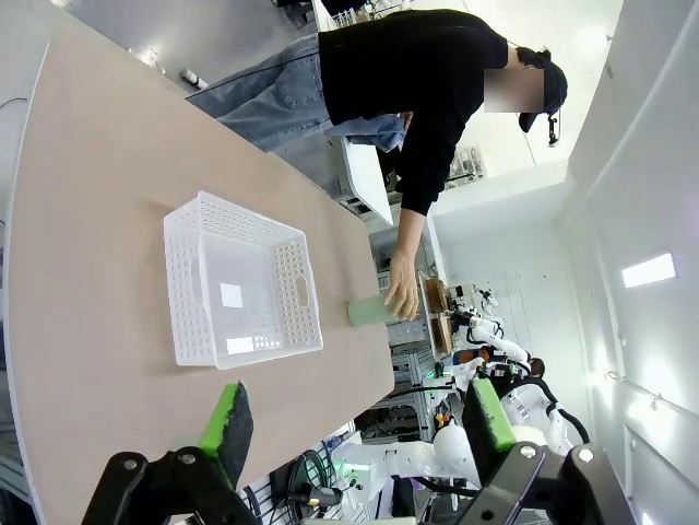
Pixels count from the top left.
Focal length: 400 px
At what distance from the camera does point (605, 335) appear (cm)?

376.0 cm

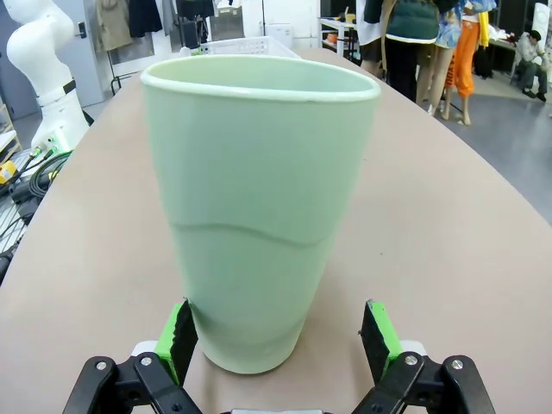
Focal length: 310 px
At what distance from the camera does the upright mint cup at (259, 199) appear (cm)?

8.6 cm

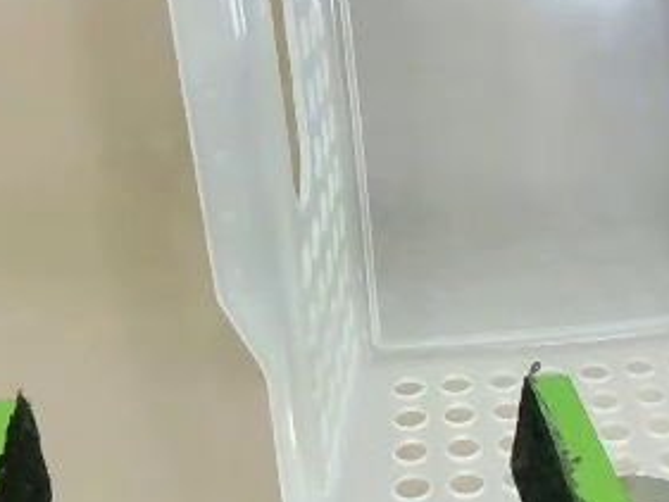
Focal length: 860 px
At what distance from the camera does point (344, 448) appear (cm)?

20.0 cm

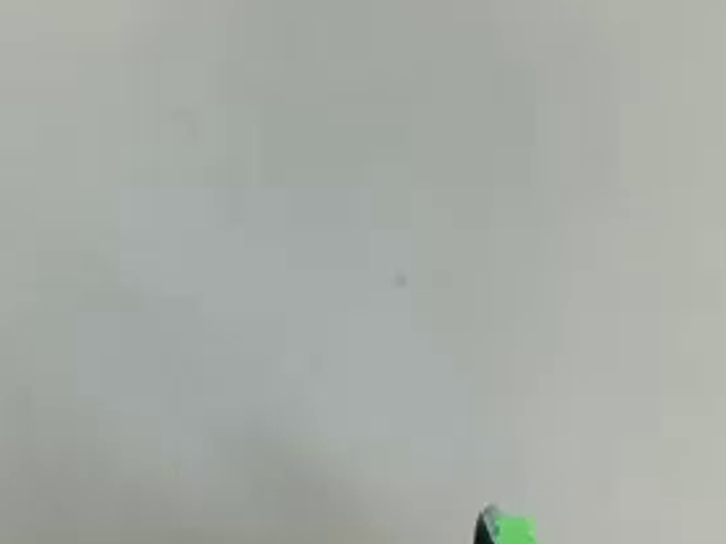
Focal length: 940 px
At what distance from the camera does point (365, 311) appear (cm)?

26.9 cm

